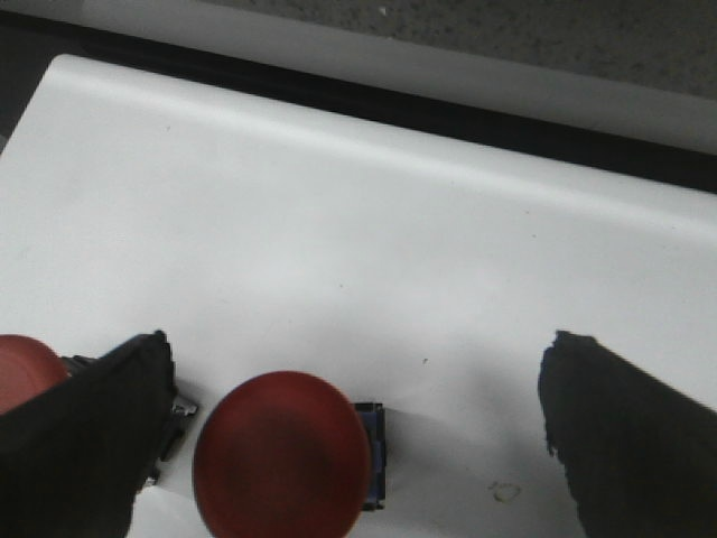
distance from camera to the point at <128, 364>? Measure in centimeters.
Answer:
9.0 cm.
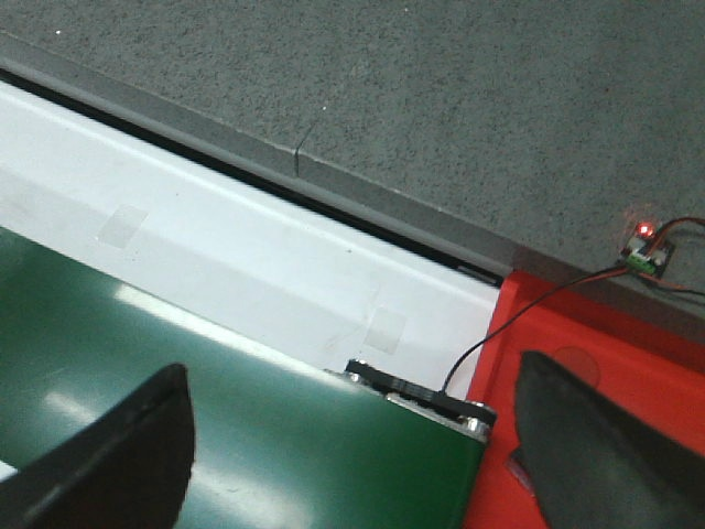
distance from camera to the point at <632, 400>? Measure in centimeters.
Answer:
48.4 cm.
